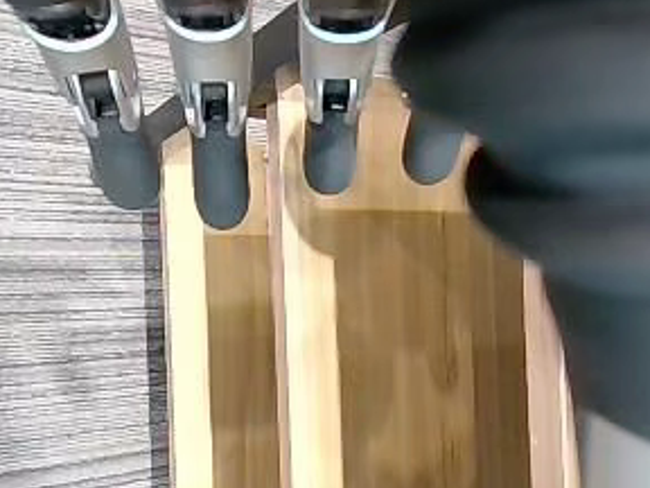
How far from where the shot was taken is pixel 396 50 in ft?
0.214

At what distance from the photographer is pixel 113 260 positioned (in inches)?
22.62

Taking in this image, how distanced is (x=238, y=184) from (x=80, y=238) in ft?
1.447

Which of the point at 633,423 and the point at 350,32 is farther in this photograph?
the point at 350,32

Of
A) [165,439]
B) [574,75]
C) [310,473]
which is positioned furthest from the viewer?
[165,439]

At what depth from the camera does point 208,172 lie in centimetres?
15.7

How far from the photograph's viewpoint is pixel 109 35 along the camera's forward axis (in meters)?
0.121

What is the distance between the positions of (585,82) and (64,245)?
1.817 ft

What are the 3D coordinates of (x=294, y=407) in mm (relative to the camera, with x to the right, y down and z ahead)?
(-15, 82, 335)

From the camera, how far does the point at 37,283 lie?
0.538 meters

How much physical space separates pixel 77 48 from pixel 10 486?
498 mm

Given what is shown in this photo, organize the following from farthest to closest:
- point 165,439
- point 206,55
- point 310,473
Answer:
1. point 165,439
2. point 310,473
3. point 206,55

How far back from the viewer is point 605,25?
50 millimetres

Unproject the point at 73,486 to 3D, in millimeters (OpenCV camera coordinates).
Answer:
(-209, 201, 540)

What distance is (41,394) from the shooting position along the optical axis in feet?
1.746

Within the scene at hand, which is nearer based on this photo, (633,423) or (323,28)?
(633,423)

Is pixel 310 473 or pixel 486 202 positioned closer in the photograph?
pixel 486 202

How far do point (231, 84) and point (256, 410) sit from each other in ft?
1.317

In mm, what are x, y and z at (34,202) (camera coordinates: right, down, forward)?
(-237, -34, 544)

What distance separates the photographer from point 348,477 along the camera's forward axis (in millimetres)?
343

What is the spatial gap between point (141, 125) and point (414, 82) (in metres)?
0.097

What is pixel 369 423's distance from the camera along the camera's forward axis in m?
0.350

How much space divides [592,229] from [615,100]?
0.010 meters
